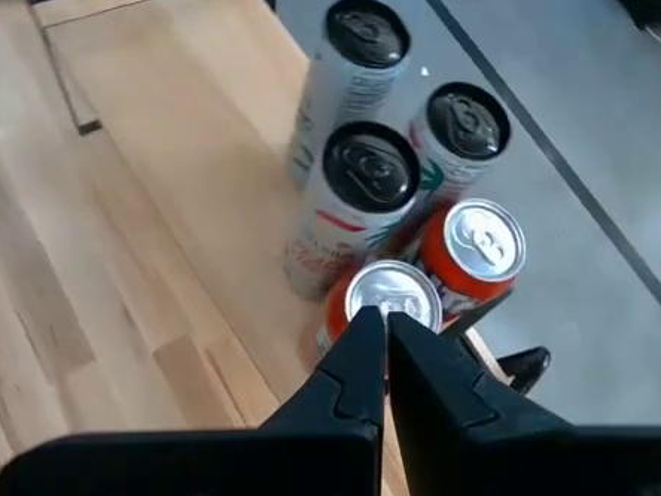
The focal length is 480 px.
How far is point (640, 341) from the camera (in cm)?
164.3
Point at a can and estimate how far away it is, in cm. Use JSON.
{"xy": [359, 63], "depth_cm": 27.4}
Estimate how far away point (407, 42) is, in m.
0.290
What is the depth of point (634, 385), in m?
1.572
